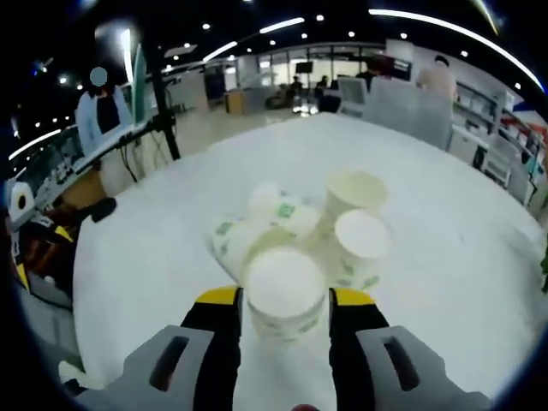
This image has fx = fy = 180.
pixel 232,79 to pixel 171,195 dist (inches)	209.9
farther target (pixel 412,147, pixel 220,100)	pixel 220,100
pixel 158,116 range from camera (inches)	18.2
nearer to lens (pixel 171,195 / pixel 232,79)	pixel 171,195
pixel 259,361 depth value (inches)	4.8
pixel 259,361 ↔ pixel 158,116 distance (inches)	27.8
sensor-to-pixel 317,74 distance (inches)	150.6
